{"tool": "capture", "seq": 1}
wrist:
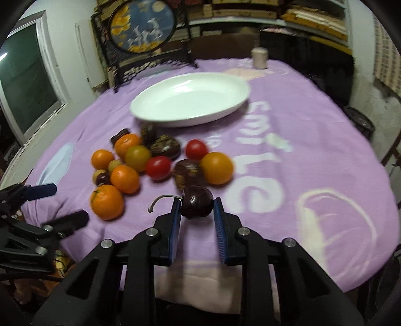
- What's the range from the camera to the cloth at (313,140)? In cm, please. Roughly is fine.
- 19 cm.
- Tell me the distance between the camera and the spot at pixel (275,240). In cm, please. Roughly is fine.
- 11 cm.
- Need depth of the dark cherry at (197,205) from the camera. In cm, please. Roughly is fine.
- 11 cm.
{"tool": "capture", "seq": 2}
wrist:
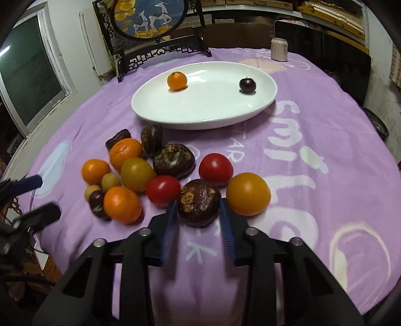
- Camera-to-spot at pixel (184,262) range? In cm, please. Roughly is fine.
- 11 cm.
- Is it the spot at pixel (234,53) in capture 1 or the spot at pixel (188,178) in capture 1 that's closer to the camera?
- The spot at pixel (188,178) in capture 1.
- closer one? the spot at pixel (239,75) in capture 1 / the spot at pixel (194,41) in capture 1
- The spot at pixel (239,75) in capture 1.
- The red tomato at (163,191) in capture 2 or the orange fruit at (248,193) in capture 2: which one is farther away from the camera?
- The red tomato.
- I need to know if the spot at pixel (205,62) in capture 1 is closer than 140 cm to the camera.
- Yes.
